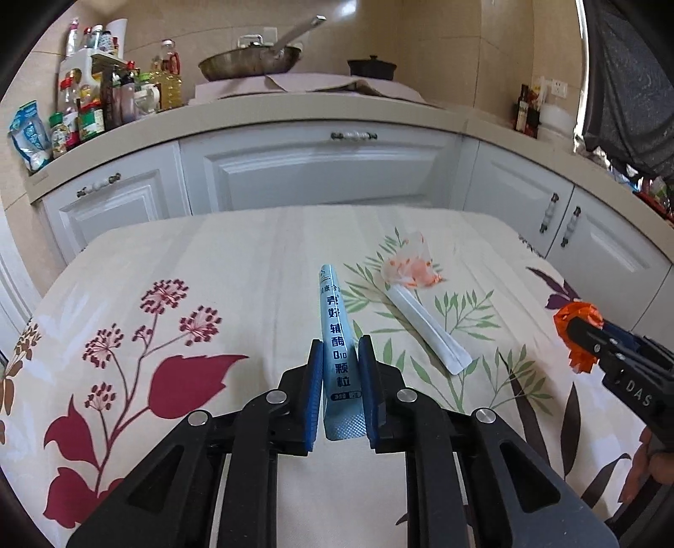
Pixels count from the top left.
Question: Depth estimate for pixel [476, 267], please.
[A] 153 mm
[B] 279 mm
[C] 84 mm
Answer: B

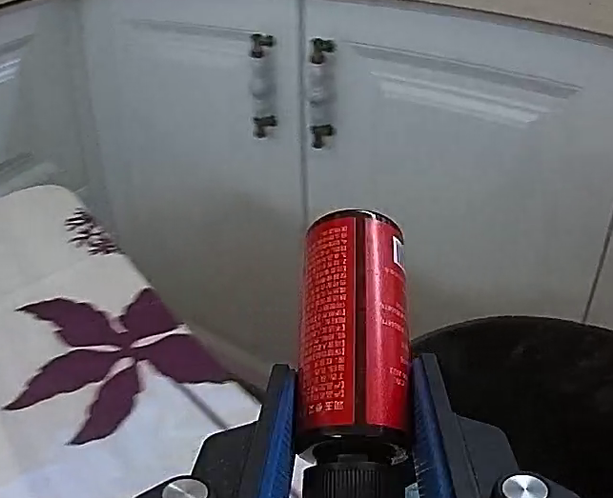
Question: Depth estimate for pixel [474, 364], please.
[A] 109 mm
[B] 210 mm
[C] 407 mm
Answer: C

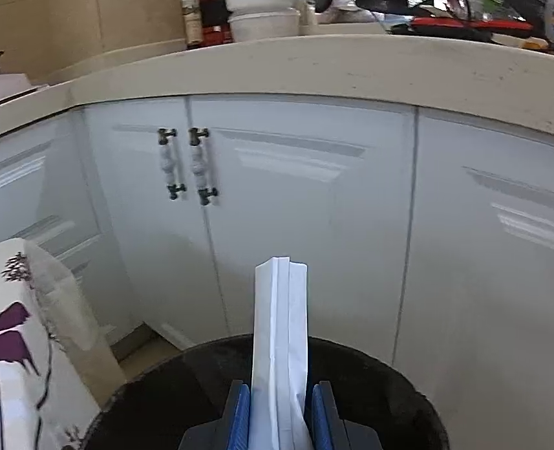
Question: Depth estimate for pixel [365, 37], please.
[A] 55 mm
[B] 318 mm
[C] 177 mm
[D] 98 mm
Answer: B

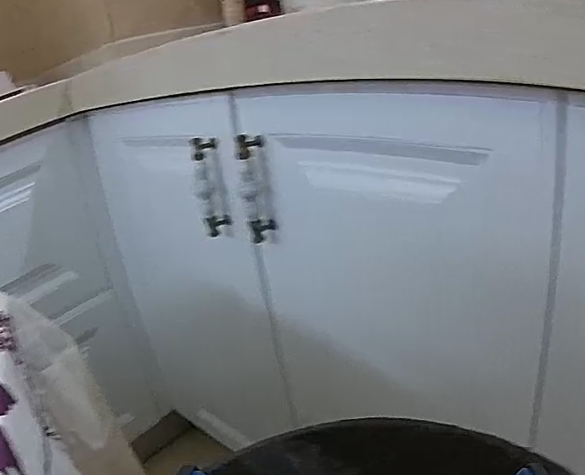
Question: Depth estimate for pixel [345, 385], please.
[A] 588 mm
[B] 888 mm
[C] 258 mm
[D] 389 mm
Answer: A

